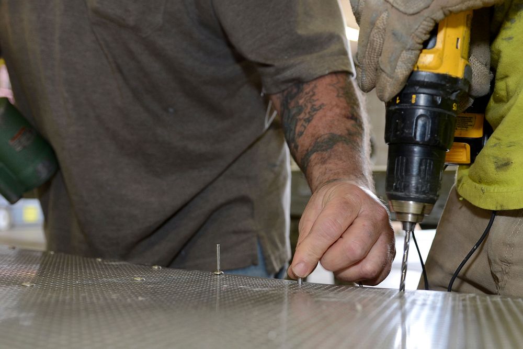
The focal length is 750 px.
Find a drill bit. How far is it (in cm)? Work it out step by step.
Pixel: (405, 258)
Opposite edges: (401, 291), (409, 226)
Span in pixels = sqrt((409 - 401)**2 + (291 - 226)**2) = 65 px
True span ~ 6.4 cm
Depth = focal length * true span / span in pixels = 750 * 6.4 / 65 = 73.8 cm
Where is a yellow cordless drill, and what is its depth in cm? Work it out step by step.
Pixel: (427, 124)
Opposite edges: (399, 289), (454, 15)
Span in pixels = sqrt((454 - 399)**2 + (289 - 15)**2) = 279 px
True span ~ 26.4 cm
Depth = focal length * true span / span in pixels = 750 * 26.4 / 279 = 71.0 cm
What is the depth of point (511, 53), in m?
0.688
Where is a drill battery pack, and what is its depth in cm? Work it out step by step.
Pixel: (469, 134)
Opposite edges: (457, 164), (485, 97)
Span in pixels = sqrt((485 - 457)**2 + (164 - 97)**2) = 73 px
True span ~ 7.6 cm
Depth = focal length * true span / span in pixels = 750 * 7.6 / 73 = 78.1 cm
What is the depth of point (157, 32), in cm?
102.5
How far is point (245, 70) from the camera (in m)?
1.099
